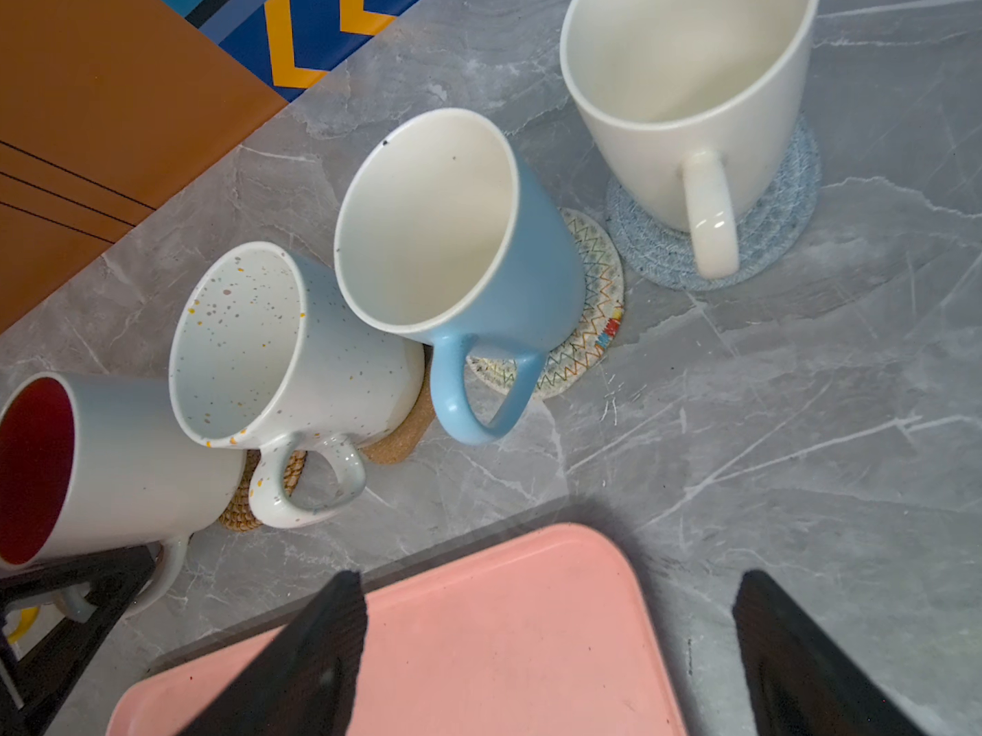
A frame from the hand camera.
Straight-line range from the fingertips to the white cup near column 286, row 379: 150 mm.
Lining up the fingers on the light-blue cup near column 456, row 253 means moving them 48 mm left and 15 mm up.
Measured left/right from the fingertips, the pale-blue coaster near column 652, row 245 sits 53 mm right.
